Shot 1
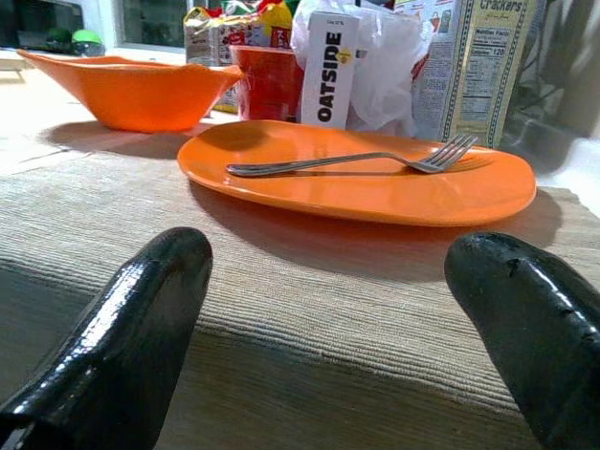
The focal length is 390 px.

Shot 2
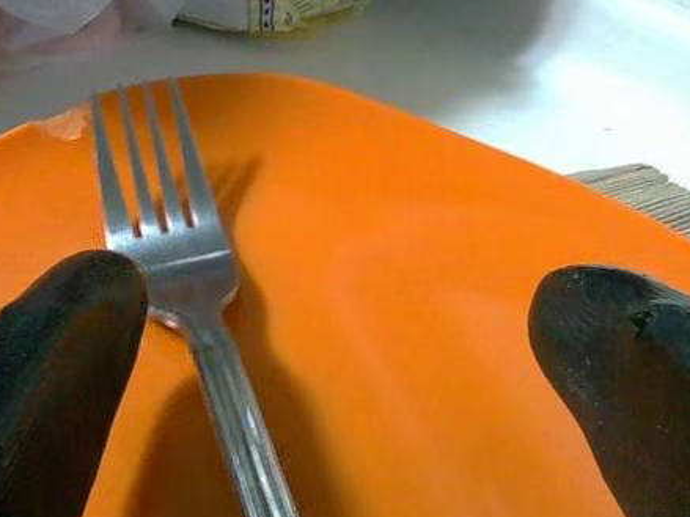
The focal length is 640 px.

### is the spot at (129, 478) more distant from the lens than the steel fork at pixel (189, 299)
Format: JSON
{"value": false}

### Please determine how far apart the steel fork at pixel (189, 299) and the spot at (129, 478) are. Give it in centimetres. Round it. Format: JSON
{"value_cm": 4}

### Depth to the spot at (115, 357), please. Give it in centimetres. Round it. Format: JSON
{"value_cm": 9}

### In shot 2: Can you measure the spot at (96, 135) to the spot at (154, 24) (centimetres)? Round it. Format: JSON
{"value_cm": 11}

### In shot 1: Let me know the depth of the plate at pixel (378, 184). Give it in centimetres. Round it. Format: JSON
{"value_cm": 24}

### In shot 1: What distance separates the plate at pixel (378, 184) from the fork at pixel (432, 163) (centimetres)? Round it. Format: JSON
{"value_cm": 7}

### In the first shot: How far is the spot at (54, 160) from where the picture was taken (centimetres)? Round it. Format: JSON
{"value_cm": 25}

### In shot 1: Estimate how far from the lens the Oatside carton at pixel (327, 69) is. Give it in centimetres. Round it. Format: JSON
{"value_cm": 37}

